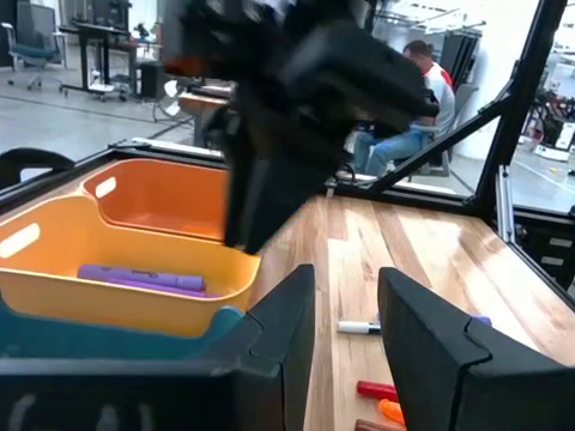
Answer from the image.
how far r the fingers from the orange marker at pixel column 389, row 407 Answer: 9.5 inches in a straight line.
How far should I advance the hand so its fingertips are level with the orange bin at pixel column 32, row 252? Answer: 8.6 inches ahead.
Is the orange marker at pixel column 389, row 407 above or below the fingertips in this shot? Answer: The orange marker at pixel column 389, row 407 appears below the fingertips in the shot.
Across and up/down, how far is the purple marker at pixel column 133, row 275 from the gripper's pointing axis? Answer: You'd move 7.3 inches left and 4.7 inches down.
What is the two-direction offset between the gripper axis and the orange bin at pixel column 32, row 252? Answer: It's 10.6 inches left and 3.6 inches down.
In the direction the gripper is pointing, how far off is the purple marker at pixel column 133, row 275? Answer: Estimated 8.8 inches.
